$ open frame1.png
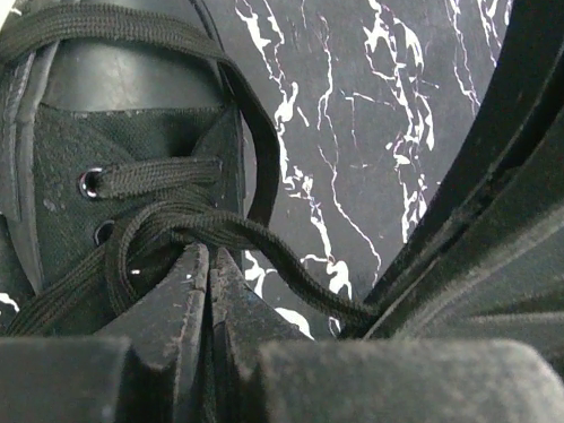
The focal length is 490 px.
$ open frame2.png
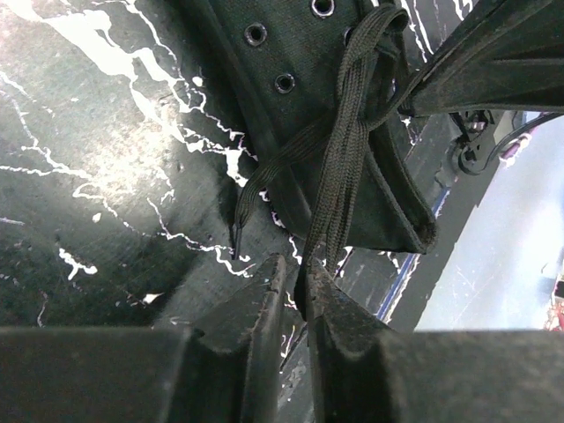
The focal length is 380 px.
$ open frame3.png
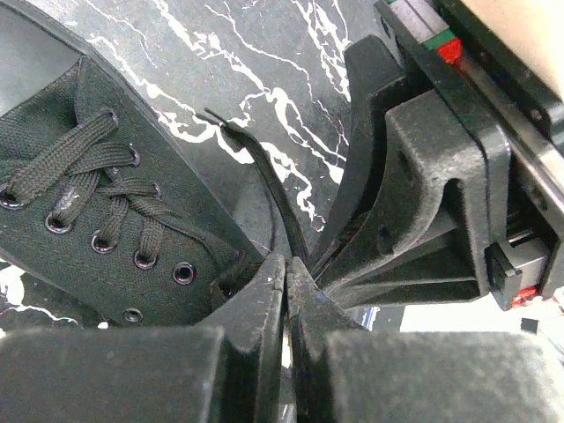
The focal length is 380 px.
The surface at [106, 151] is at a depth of 145 mm.
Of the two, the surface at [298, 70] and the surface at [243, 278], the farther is the surface at [298, 70].
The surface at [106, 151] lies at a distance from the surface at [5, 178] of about 34 mm.
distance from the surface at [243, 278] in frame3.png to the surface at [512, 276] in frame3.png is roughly 98 mm
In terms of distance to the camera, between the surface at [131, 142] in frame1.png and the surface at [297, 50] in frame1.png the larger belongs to the surface at [297, 50] in frame1.png.
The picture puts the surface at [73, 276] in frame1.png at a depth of 136 mm.
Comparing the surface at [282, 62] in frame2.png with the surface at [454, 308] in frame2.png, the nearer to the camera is the surface at [282, 62] in frame2.png.
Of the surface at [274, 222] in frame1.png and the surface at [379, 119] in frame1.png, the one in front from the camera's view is the surface at [274, 222] in frame1.png.
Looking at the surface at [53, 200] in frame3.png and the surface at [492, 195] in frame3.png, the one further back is the surface at [53, 200] in frame3.png.
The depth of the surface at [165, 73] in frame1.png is 141 mm.
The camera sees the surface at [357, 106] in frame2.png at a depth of 139 mm.
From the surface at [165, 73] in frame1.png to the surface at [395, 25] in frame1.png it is 198 mm.
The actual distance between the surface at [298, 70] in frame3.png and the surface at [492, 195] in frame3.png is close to 220 mm.
